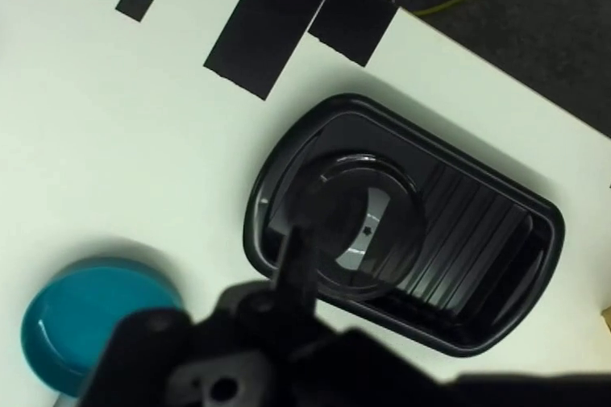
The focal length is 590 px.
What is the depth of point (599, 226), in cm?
50.5
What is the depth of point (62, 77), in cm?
40.8
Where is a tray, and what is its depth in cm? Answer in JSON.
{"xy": [477, 230], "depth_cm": 47.8}
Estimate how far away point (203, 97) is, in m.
0.428
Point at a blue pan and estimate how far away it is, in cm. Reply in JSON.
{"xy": [91, 319], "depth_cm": 45.9}
